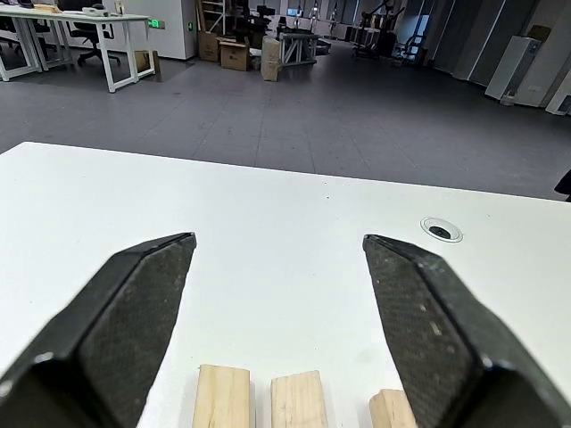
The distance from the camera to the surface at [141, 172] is 0.424 meters.
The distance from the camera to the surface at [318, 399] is 0.184 meters.
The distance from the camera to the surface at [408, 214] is 0.426 meters.
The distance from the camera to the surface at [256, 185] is 0.439 meters.
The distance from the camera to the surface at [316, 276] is 0.301 meters.
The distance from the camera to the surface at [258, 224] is 0.361 meters.
